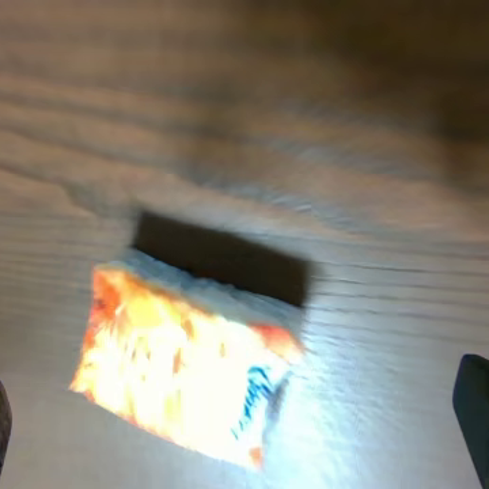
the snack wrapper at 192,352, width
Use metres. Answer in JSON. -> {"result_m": 0.067}
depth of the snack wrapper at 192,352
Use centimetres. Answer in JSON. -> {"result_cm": 14.1}
